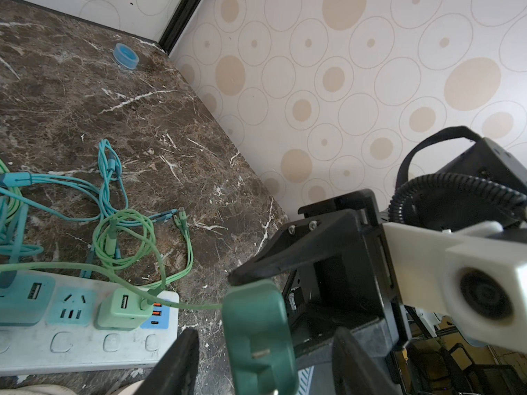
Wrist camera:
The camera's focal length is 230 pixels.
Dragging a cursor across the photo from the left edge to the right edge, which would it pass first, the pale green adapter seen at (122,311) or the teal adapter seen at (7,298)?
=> the teal adapter
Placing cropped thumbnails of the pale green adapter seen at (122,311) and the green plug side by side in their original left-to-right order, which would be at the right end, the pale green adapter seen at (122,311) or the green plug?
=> the green plug
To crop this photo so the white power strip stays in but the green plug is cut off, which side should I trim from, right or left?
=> right
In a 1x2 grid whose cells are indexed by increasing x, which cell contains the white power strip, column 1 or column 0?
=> column 0
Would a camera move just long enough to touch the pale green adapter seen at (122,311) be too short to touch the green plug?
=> no
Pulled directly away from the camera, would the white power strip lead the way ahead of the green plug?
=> yes
